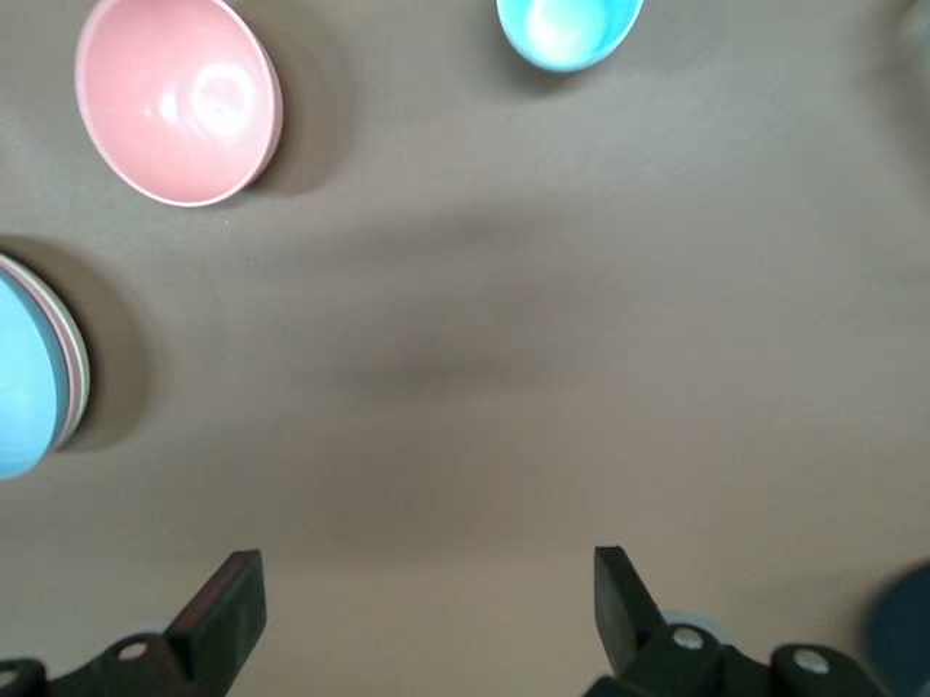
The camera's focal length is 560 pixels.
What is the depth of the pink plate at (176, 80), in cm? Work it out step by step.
Physical size ≈ 13.2 cm
Edge pixels: (79, 103), (281, 103)
Apparent size = 281 - 79 = 202 px
Distance = focal length × physical size / apparent size = 560 × 13.2 / 202 = 36.6 cm
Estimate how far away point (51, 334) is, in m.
0.434
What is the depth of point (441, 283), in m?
0.423
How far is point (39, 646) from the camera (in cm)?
61.0
